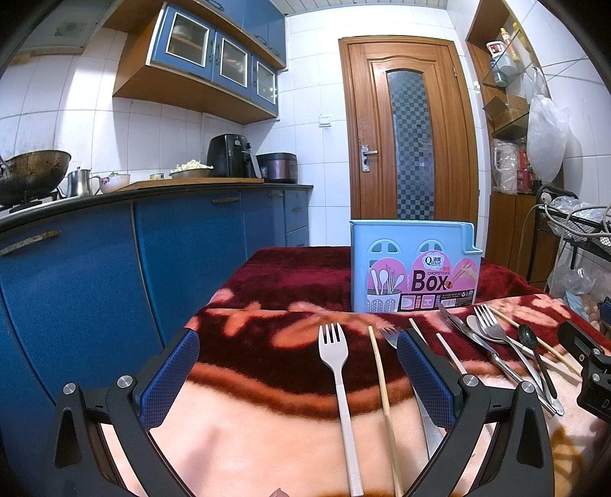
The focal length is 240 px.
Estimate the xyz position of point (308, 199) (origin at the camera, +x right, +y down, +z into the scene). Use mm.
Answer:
(56, -425, 1569)

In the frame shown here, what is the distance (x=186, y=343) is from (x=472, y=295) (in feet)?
1.112

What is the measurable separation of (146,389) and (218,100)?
140.5 cm

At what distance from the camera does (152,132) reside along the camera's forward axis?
0.874 m

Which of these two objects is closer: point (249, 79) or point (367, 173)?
point (249, 79)

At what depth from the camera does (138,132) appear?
79.9 cm

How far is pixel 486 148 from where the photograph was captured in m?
0.994

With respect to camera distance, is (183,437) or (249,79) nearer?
(183,437)

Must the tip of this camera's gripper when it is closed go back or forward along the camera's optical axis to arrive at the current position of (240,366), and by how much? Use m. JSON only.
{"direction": "forward", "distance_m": 0.060}

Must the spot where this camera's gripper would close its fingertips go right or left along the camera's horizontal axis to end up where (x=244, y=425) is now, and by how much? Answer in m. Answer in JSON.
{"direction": "left", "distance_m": 0.038}

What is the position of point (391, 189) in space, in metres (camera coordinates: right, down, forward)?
(0.573, -0.459, 1.361)

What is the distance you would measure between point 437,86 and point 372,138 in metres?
0.625

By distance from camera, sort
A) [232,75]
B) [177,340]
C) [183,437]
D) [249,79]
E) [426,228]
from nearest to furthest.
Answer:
[177,340] < [183,437] < [426,228] < [232,75] < [249,79]

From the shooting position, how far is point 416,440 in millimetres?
104

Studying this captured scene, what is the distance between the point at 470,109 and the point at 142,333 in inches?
77.36

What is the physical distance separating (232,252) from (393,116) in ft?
4.189

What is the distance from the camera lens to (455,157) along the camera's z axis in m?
1.136

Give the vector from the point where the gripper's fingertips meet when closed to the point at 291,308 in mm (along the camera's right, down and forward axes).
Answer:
(-12, 31, 198)

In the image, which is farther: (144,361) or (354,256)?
(144,361)

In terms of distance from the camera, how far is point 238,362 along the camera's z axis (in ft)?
0.638

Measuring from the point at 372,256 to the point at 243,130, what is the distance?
1.708 m

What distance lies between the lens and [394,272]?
266mm

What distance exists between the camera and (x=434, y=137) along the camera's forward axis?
1.153 meters

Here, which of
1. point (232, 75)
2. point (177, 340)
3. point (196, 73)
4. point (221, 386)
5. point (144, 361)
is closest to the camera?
point (177, 340)

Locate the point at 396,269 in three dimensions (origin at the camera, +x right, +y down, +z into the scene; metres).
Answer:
(0.114, 0.009, 0.265)

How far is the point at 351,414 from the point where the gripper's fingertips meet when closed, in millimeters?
79

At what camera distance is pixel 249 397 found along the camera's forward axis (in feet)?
0.510
